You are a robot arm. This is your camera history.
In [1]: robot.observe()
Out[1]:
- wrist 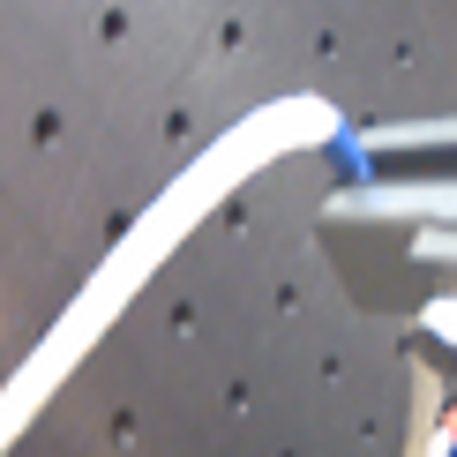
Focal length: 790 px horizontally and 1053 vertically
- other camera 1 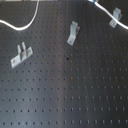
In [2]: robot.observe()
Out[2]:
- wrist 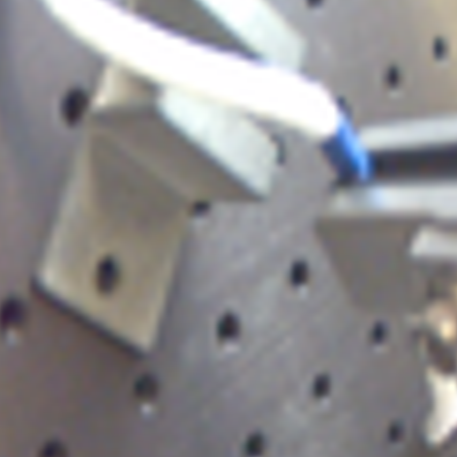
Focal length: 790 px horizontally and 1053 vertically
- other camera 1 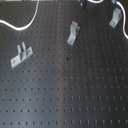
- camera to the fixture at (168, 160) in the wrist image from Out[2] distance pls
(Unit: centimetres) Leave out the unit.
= 15.5
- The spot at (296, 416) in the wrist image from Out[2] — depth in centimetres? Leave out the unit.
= 19.8
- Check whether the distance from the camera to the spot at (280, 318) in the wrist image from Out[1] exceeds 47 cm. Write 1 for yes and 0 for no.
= 0
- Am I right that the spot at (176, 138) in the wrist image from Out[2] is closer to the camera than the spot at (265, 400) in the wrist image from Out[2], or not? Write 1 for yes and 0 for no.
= 1
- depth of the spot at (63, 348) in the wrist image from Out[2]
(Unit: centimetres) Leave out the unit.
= 15.6
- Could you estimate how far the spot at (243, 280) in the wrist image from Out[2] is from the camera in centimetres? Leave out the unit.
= 18.5
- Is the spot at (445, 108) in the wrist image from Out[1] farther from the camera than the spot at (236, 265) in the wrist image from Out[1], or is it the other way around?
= spot at (445, 108) in the wrist image from Out[1]
